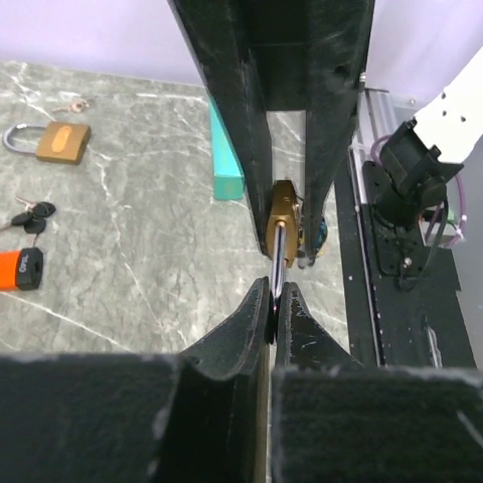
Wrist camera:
Depth of the small brass padlock at (x=62, y=141) from the viewer? Roughly is fine. Say it as you would aloud.

fifty-two centimetres

The small brass padlock at (x=62, y=141) length? Roughly is fine. Say it as you would aloud.

eleven centimetres

How long would a straight line from the small brass padlock at (x=62, y=141) to the key at (x=22, y=218) be? Roughly is fine. Say it as you would aloud.

twelve centimetres

Quick one: depth of the key at (x=22, y=218)? Roughly is fine. Say it as you would aloud.

forty-six centimetres

